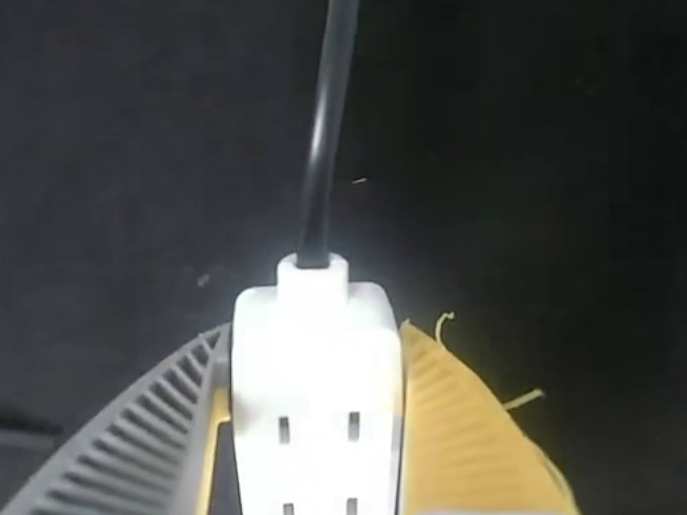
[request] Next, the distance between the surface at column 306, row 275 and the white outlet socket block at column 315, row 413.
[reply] 2.6 cm.
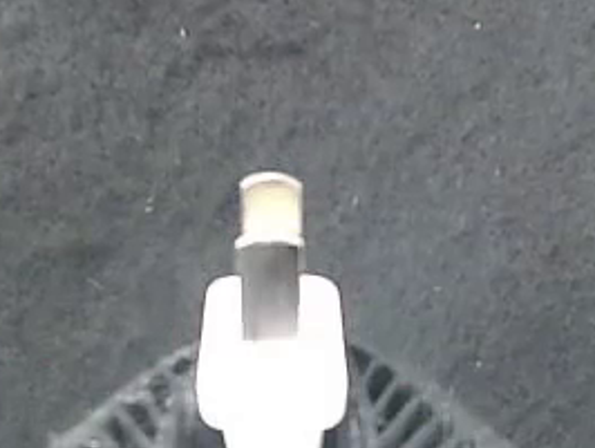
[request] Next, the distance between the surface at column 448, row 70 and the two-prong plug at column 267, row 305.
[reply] 9.8 cm.
